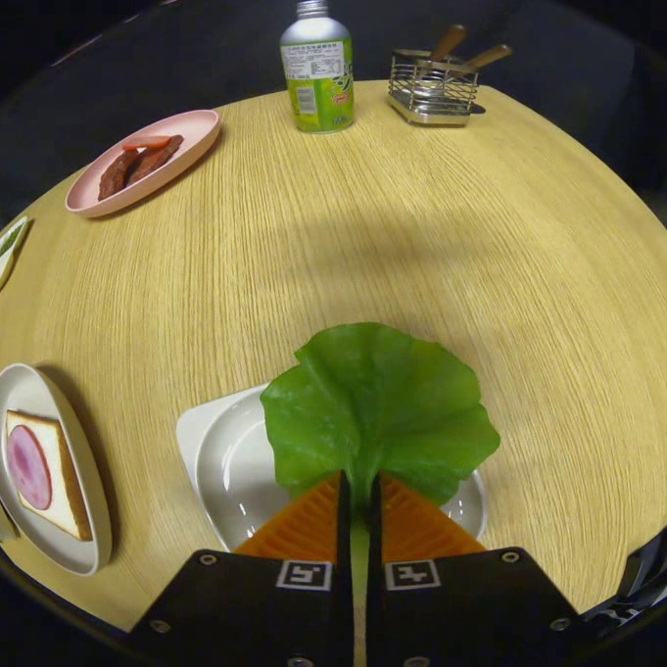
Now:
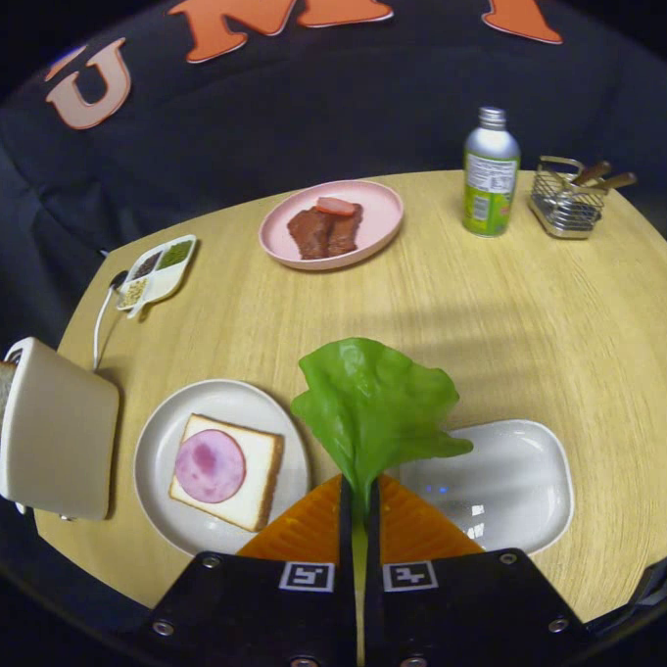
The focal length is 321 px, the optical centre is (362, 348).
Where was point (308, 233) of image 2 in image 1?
[107, 175]
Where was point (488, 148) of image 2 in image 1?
[305, 35]
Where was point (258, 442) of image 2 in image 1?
[47, 432]
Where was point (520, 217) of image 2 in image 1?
[373, 112]
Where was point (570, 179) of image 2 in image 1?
[428, 60]
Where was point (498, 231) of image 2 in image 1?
[338, 125]
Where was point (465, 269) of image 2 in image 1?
[285, 171]
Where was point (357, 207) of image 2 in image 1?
[174, 138]
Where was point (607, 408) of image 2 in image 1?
[519, 331]
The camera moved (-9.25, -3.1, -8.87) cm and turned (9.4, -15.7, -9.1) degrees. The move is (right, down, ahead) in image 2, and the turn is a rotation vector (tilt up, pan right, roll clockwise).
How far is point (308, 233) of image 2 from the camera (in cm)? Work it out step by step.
Match in image 1: (107, 175)
Lens distortion: too large to triangulate
Depth by eye ≈ 38.9 cm
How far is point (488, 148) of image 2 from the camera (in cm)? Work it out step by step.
Match in image 1: (305, 35)
Lens distortion: too large to triangulate
Depth by eye ≈ 24.7 cm
